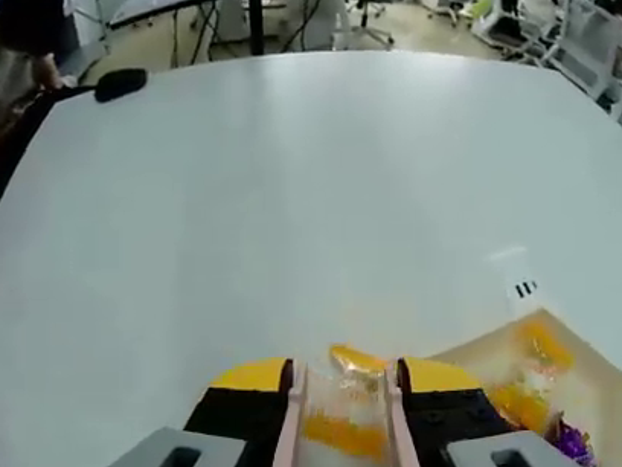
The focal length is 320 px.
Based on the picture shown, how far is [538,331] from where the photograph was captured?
18.9cm

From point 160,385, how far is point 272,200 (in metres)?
0.188

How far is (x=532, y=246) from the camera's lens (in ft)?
0.880

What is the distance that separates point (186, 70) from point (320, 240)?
40.6cm

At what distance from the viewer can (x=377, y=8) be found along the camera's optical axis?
2.999 meters

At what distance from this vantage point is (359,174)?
0.322 meters

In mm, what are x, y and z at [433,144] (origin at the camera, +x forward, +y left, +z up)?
(357, -147, 107)

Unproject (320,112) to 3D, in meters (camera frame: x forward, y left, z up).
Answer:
(0.389, -0.011, 0.153)

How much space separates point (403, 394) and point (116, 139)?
0.429 m

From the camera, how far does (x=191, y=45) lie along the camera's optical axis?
235.7 centimetres

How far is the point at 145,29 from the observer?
2.799m

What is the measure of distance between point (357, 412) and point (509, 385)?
10.8cm

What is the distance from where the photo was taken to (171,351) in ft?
0.698

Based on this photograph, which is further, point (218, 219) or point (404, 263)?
point (218, 219)

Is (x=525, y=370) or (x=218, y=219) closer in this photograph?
(x=525, y=370)

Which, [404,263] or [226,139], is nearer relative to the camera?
[404,263]

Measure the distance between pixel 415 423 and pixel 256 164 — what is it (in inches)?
11.72

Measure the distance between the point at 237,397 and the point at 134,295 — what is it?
7.96 inches

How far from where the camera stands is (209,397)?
78 millimetres

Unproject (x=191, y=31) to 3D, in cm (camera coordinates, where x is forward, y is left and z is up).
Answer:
(260.5, 126.0, 196.6)

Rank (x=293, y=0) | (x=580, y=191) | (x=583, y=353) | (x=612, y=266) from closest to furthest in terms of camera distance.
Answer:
(x=583, y=353) → (x=612, y=266) → (x=580, y=191) → (x=293, y=0)

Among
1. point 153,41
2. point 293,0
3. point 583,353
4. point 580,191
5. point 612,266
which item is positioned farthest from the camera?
point 153,41

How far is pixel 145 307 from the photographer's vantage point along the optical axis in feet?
0.761
